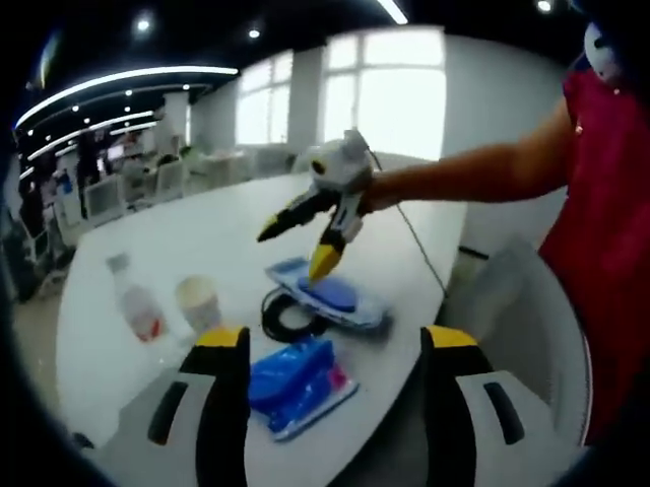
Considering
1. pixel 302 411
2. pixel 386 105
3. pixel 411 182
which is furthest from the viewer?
pixel 386 105

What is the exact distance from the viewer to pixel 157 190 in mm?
1582

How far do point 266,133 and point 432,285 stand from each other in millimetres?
3895

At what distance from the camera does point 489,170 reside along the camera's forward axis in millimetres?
235

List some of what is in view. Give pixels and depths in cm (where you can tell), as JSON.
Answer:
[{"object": "blue packet", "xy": [297, 374], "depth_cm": 20.3}, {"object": "black cable coil", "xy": [288, 320]}]

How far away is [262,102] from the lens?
3.275 meters

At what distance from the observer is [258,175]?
99.30 inches

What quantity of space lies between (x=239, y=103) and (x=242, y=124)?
0.524 m

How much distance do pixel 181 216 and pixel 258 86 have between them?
152.30 inches

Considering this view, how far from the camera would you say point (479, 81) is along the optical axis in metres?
1.427

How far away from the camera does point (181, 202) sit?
86.5 centimetres

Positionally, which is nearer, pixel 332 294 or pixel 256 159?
pixel 332 294

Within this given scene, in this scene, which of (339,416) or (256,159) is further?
(256,159)

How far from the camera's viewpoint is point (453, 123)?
5.955 feet

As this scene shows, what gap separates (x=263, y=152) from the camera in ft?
8.195

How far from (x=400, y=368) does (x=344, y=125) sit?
2906 millimetres

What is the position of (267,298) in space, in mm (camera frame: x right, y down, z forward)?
(-118, 108, 362)

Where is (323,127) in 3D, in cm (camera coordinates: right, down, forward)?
(-14.4, -158.7, 279.1)
